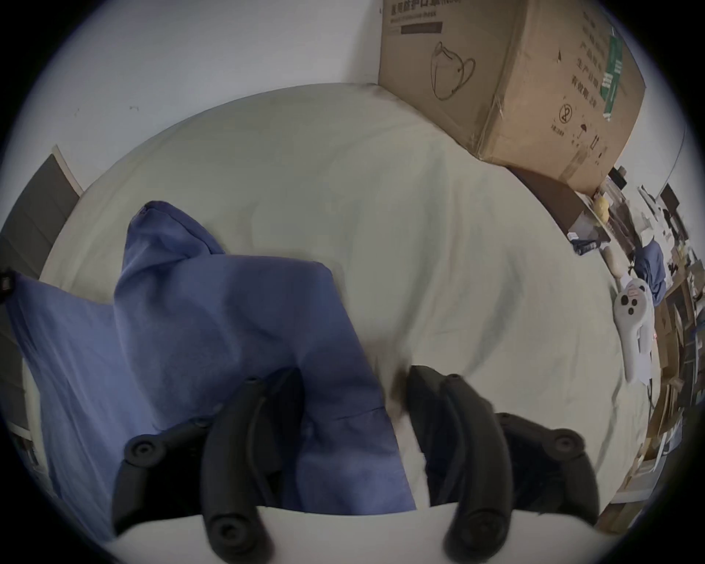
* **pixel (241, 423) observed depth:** 6 cm.
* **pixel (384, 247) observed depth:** 14 cm.
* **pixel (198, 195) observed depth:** 17 cm.
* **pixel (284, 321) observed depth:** 11 cm.
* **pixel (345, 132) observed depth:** 23 cm.
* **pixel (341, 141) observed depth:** 22 cm.
